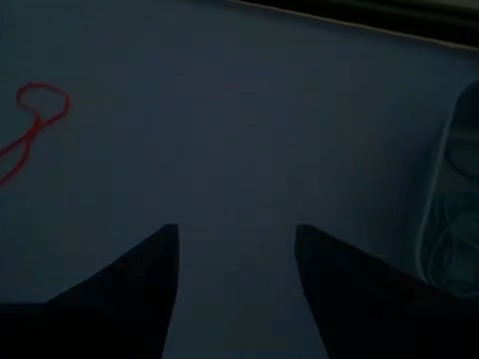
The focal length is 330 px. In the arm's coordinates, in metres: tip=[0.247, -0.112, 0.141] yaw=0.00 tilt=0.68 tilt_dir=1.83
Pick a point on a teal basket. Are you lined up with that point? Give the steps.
Teal basket: at (477, 199)
Going straight down, the gripper lands at: (264, 262)
Error right in the picture ≈ 0.158 m
Error up in the picture ≈ 0.043 m
Picture right, in the arm's axes = (cos(yaw), sin(yaw)) = (cos(0.00), sin(0.00)) = (1.000, 0.000)
Picture up, in the arm's axes = (-sin(yaw), cos(yaw)) = (0.000, 1.000)
Move = error right * picture right + error up * picture up = 0.158 * (1.000, 0.000) + 0.043 * (0.000, 1.000) = (0.158, 0.043) m
Target = tip + move = (0.247, -0.112) + (0.158, 0.043) = (0.405, -0.069) m
Distance to move = sqrt(0.158^2 + 0.043^2) = 0.164 m
Lined up (within 0.02 m)? 0.164 >= 0.02, so no
